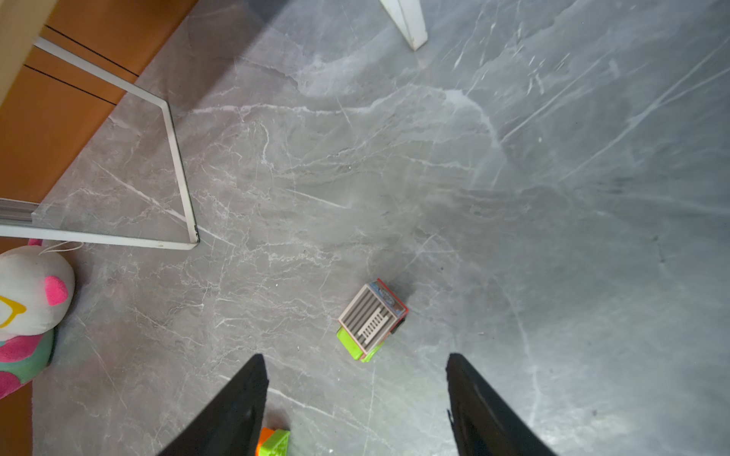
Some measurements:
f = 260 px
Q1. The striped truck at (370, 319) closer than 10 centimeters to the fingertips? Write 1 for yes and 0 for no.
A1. 1

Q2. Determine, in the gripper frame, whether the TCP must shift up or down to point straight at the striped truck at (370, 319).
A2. down

